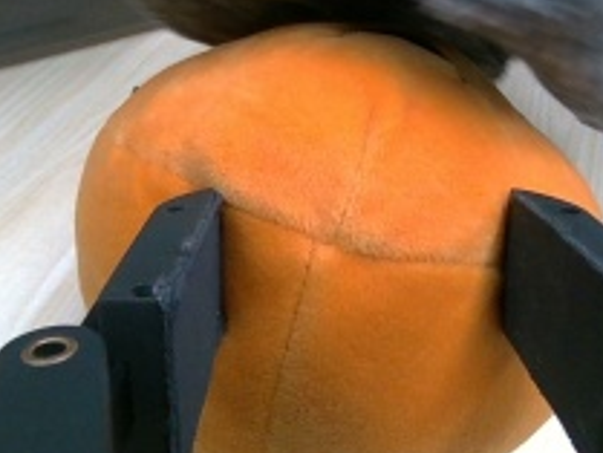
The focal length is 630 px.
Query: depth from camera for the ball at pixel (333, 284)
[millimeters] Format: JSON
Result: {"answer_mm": 89}
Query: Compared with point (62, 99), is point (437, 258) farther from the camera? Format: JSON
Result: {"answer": false}
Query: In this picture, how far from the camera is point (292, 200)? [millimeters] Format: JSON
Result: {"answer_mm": 92}
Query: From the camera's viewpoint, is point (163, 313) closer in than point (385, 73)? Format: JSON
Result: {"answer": true}
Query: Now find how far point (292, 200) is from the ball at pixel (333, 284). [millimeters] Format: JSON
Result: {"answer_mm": 14}
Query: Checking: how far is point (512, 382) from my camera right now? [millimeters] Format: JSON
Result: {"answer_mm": 105}
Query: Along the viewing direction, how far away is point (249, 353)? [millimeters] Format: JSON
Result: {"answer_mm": 95}
